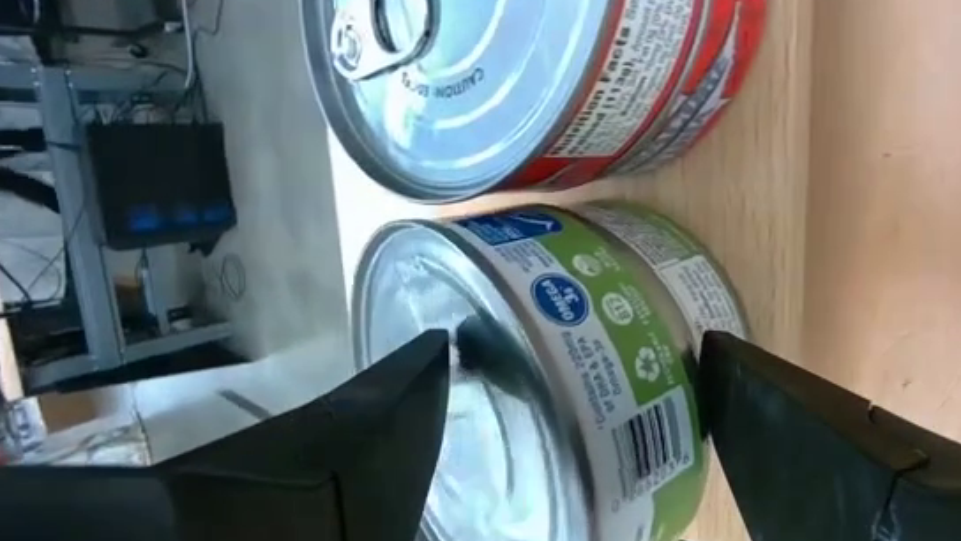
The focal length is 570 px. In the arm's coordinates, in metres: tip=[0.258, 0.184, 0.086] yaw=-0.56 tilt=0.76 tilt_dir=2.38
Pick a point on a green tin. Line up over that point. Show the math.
Green tin: at (541, 380)
Where the gripper would land: (580, 353)
Offset right in the picture ≈ 0.006 m (measured parallel to the ground, though from here the point appears left of the landing spot)
Offset up in the picture ≈ 0.002 m
Picture right, in the arm's axes = (cos(yaw), sin(yaw)) = (cos(-0.56), sin(-0.56)) = (0.847, -0.531)
Picture up, in the arm's axes = (-sin(yaw), cos(yaw)) = (0.531, 0.847)
Move = offset right × picture right + offset up × picture up = 0.006 × (0.847, -0.531) + 0.002 × (0.531, 0.847) = (0.006, -0.001) m
Target = tip + move = (0.258, 0.184) + (0.006, -0.001) = (0.264, 0.183) m
Length of the move = √(0.006² + (-0.001)²) = 0.006 m
Lined up before moving (within 0.02 m)? 0.006 < 0.02, so yes
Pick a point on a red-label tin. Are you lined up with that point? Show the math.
Red-label tin: at (523, 55)
Where the gripper would land: (580, 353)
Offset right in the picture ≈ -0.004 m
Offset up in the picture ≈ 0.054 m
Picture right, in the arm's axes = (cos(yaw), sin(yaw)) = (cos(-0.56), sin(-0.56)) = (0.847, -0.531)
Picture up, in the arm's axes = (-sin(yaw), cos(yaw)) = (0.531, 0.847)
Move = offset right × picture right + offset up × picture up = -0.004 × (0.847, -0.531) + 0.054 × (0.531, 0.847) = (0.025, 0.048) m
Target = tip + move = (0.258, 0.184) + (0.025, 0.048) = (0.283, 0.232) m
Length of the move = √(0.025² + 0.048²) = 0.054 m
Lined up (within 0.02 m)? 0.054 ≥ 0.02, so no
